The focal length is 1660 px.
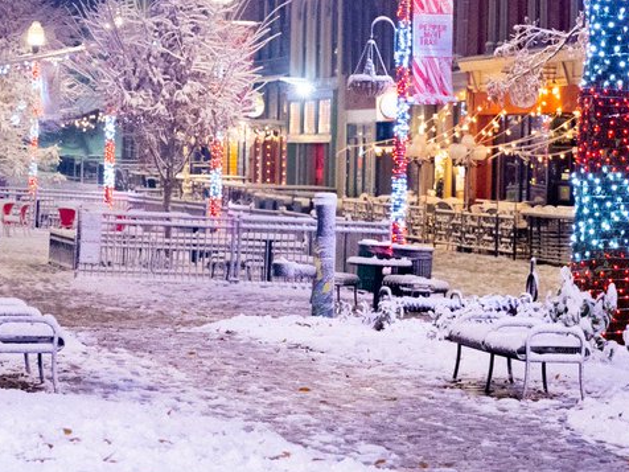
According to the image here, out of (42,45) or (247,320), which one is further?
(42,45)

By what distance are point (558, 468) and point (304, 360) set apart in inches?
236

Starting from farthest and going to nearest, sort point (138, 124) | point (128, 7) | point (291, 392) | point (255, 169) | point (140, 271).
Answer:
point (255, 169)
point (128, 7)
point (138, 124)
point (140, 271)
point (291, 392)

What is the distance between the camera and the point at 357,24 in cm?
5520

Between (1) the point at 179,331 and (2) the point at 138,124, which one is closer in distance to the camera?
(1) the point at 179,331

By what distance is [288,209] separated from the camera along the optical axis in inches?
1913

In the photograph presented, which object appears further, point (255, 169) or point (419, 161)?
point (255, 169)

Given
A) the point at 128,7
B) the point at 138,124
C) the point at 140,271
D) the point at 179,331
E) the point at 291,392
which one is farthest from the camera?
the point at 128,7

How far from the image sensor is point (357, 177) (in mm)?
55915

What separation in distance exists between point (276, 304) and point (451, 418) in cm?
1030

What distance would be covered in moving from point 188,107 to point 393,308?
2037cm

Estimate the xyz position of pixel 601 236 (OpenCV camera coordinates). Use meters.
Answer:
(3.01, 0.00, 17.43)

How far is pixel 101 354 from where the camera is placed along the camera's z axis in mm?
17047

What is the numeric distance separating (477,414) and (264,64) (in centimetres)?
5092

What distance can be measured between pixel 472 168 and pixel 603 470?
1317 inches

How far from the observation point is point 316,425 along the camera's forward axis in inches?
508

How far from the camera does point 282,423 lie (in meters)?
12.9

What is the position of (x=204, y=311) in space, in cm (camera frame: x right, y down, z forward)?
(-149, 101, 2248)

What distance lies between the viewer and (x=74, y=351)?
17026mm

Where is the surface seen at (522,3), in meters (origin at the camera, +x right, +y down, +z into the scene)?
(5.54, -6.19, 43.84)

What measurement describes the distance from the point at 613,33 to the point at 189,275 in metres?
12.7

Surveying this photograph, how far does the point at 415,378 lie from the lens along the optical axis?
15.9 metres

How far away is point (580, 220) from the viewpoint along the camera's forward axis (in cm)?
1756
